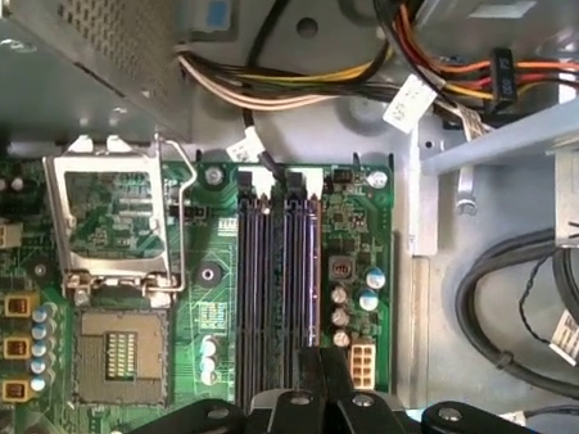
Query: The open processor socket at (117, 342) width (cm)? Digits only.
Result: 4.1
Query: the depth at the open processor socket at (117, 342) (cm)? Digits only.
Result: 22.3
